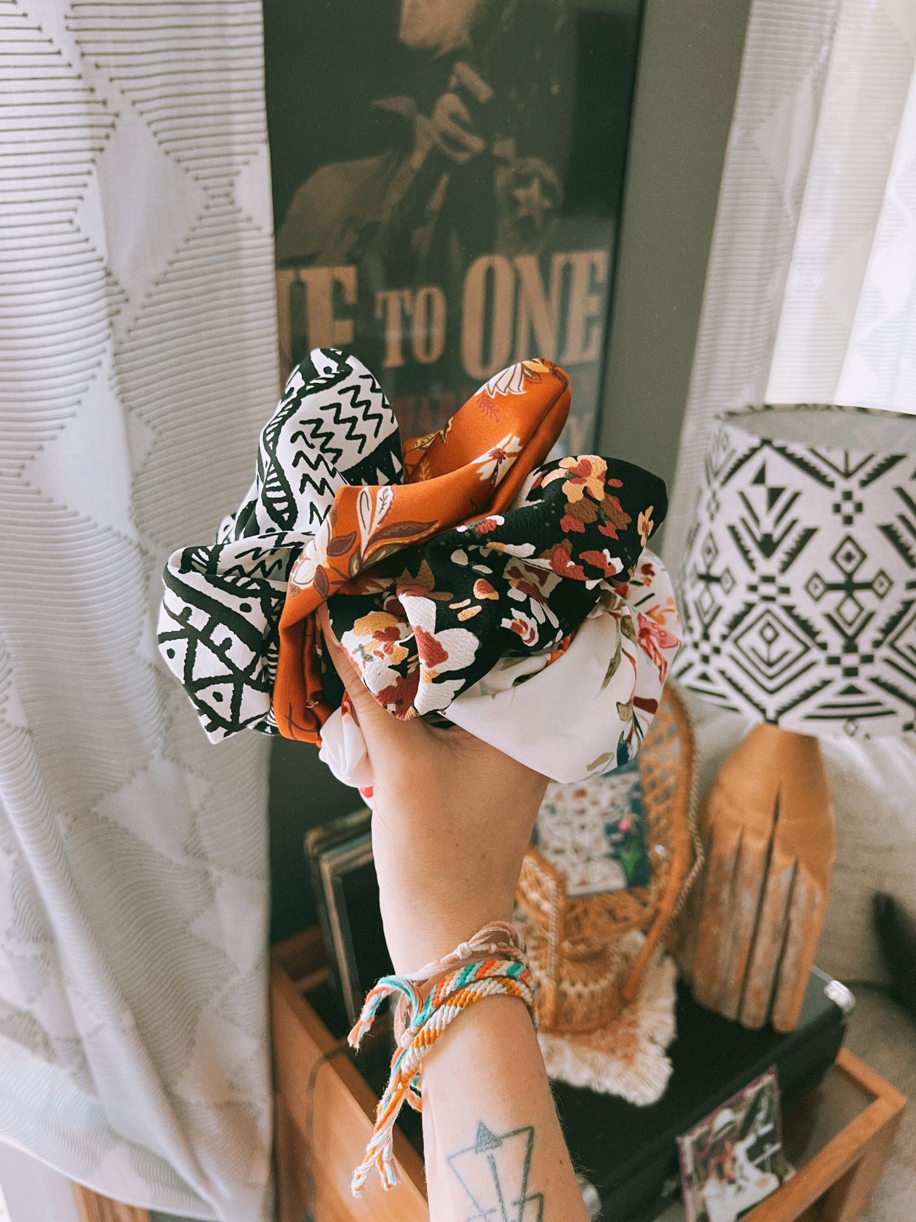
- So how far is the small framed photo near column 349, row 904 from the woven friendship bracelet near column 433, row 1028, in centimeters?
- 37.3 cm
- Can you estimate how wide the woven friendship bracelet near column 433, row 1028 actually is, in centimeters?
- 7.5 cm
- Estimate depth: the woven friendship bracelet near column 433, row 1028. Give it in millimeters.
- 484 mm
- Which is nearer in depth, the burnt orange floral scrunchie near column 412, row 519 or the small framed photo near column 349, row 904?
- The burnt orange floral scrunchie
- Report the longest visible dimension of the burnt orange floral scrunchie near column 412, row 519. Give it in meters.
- 0.184 m
